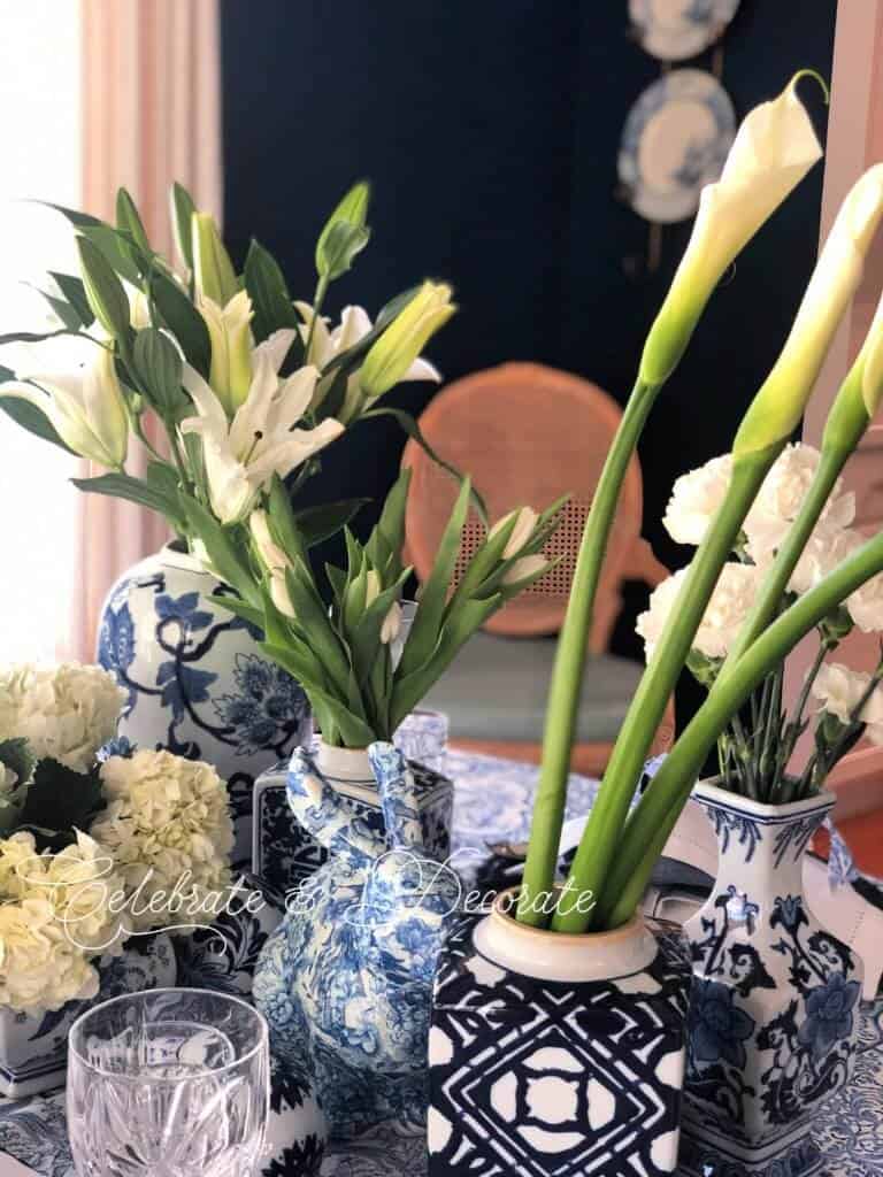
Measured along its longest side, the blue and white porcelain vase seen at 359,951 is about 0.21 m.
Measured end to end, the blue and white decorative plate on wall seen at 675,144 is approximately 0.26 m.
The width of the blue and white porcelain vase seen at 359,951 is 0.09 m.
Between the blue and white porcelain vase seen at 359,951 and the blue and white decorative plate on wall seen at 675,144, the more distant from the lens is the blue and white decorative plate on wall.
